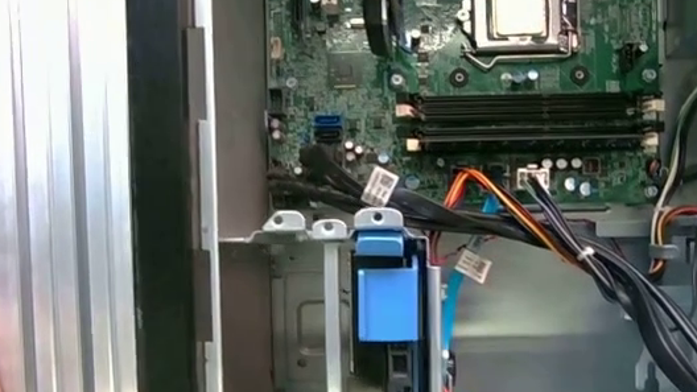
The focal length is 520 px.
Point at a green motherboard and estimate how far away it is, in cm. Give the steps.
Location: (328, 74)
Opposite edges: (269, 70), (659, 70)
Apparent span = 659 − 269 = 390 px
Real span ≈ 24.4 cm
Distance = focal length × real span ÷ apparent span = 520 × 24.4 ÷ 390 = 32.5 cm
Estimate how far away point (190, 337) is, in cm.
17.5
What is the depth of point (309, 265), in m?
0.344
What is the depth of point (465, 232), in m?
0.280
